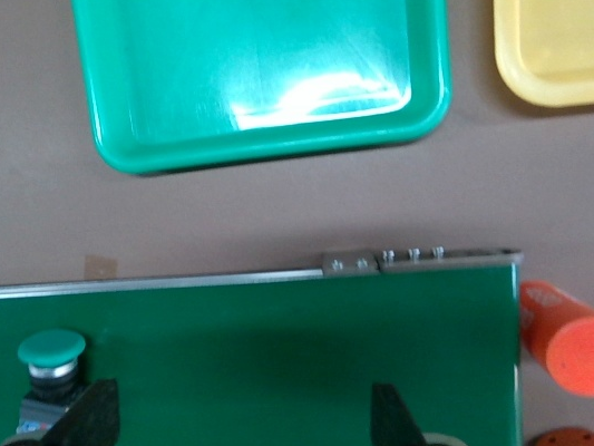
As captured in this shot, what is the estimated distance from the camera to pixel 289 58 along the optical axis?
314 millimetres

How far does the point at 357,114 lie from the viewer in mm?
312

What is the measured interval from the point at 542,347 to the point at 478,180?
118 mm

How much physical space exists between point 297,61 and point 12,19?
232 millimetres

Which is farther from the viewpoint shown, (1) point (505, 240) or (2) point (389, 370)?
(1) point (505, 240)

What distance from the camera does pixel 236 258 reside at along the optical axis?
1.103ft

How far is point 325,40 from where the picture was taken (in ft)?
1.015

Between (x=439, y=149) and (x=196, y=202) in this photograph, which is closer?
(x=439, y=149)

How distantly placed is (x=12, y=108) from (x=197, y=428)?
0.960 feet

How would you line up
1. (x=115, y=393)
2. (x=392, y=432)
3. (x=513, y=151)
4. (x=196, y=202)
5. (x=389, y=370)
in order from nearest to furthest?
(x=392, y=432) < (x=115, y=393) < (x=389, y=370) < (x=513, y=151) < (x=196, y=202)

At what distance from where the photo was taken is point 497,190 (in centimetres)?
30.8

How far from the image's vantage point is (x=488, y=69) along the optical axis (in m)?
0.300

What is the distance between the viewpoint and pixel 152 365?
0.278 metres

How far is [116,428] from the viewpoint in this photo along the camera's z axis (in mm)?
144

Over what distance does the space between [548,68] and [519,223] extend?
105 millimetres

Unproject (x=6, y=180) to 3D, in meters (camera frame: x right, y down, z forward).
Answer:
(-0.246, -0.036, 0.352)

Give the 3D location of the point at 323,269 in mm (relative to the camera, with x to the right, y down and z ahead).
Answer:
(16, 29, 266)

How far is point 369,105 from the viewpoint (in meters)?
0.311

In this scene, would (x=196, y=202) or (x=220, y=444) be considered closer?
(x=220, y=444)

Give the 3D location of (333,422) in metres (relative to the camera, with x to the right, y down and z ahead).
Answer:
(0.023, 0.125, 0.268)

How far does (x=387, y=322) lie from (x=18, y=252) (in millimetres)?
313

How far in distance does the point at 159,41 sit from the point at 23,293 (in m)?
0.208

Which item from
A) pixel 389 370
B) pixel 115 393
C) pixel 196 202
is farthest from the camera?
pixel 196 202
